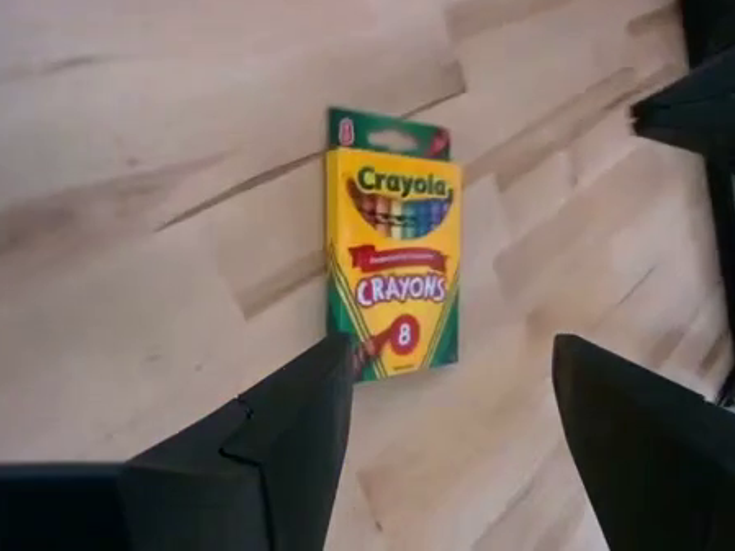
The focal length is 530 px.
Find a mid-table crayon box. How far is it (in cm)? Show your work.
Pixel: (395, 182)
Edges: (393, 118), (393, 375)
Apparent span = 375 − 118 = 257 px
Actual span ≈ 11.4 cm
Distance = focal length × actual span / apparent span = 530 × 11.4 / 257 = 23.5 cm
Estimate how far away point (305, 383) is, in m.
0.081
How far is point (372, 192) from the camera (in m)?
0.221
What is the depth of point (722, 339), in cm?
51.2
